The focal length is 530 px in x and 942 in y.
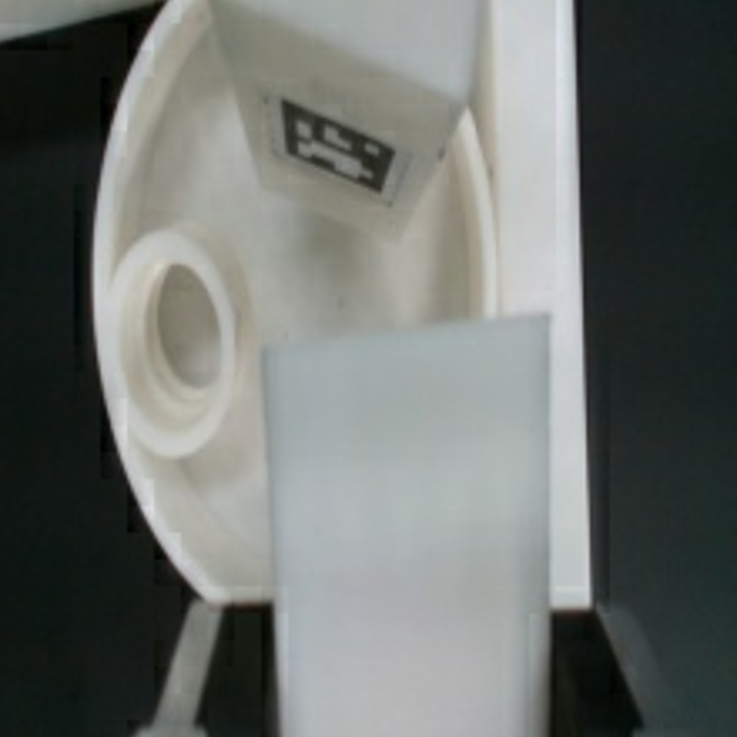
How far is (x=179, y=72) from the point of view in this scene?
5.60 inches

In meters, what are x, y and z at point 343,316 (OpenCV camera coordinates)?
(-0.007, -0.009, 0.157)

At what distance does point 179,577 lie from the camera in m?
0.173

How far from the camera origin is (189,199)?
150 millimetres

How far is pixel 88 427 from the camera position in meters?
0.166

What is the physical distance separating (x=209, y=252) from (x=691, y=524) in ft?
0.535

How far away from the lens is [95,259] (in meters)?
0.132

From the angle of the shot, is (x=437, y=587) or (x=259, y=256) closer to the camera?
(x=437, y=587)

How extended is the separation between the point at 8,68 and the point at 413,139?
0.134 metres

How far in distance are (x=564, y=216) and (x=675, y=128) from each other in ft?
0.188

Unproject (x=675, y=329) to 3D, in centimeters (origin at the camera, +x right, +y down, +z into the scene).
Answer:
(9.9, -0.7, 17.1)

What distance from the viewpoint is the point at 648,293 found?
0.556 feet

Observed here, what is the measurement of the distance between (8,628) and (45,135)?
90 mm

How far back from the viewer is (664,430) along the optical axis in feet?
0.574

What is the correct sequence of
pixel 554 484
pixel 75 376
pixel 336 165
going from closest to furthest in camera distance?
pixel 336 165 → pixel 554 484 → pixel 75 376

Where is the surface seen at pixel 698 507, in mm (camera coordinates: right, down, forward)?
(112, 26, 179)

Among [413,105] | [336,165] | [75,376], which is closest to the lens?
[413,105]

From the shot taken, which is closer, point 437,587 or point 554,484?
point 437,587

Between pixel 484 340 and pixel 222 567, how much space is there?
9.9 cm

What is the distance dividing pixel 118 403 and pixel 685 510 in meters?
0.177

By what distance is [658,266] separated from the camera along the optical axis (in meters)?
0.169

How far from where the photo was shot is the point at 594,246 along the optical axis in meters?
0.167
